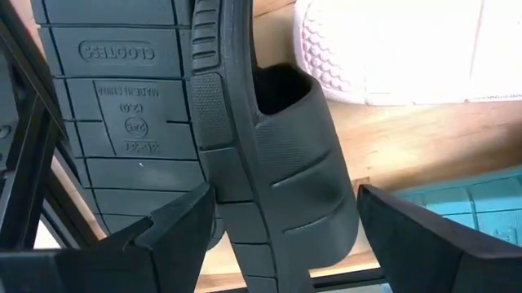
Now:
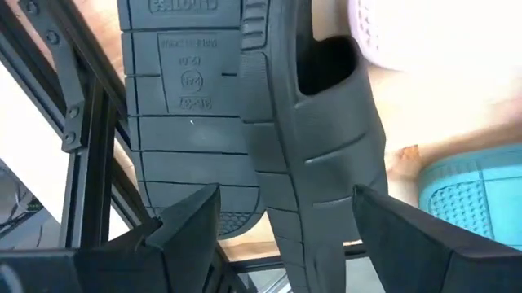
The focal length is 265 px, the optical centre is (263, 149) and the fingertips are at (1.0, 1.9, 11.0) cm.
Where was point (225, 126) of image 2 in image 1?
[175, 168]
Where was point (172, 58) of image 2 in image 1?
[112, 105]
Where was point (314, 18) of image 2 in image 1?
[257, 48]
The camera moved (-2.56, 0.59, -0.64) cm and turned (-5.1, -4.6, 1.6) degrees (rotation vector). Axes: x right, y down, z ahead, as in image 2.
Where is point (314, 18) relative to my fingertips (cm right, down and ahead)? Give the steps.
Same point in image 1: (257, 48)
Lens distortion: small
Without the rotation = (257, 48) rotated by (5.1, 4.6, -1.6) degrees = (275, 20)
Shift in x = 275 - 314 = -39 px
Pixels from centre = 275 - 263 = 12 px
Depth = (focal length * move right - pixels from centre * move ahead) / shift = (265 * (-2.56) - 12 * (-0.64)) / (-39) = (-678.4 - (-7.68)) / (-39) = -670.72 / (-39) = 17.2 cm
Right of the camera = (x - centre x) * depth / focal length = (314 - 263) * 17.2 / 265 = 3.3 cm
Down from the camera = (y - centre y) * depth / focal length = (18 - 149) * 17.2 / 265 = -8.5 cm
Offset = (right, down, depth) - fingertips = (3.3, -8.5, 17.2) - (1.0, 1.9, 11.0) = (2.3, -10.4, 6.2) cm
Between the fingers? no
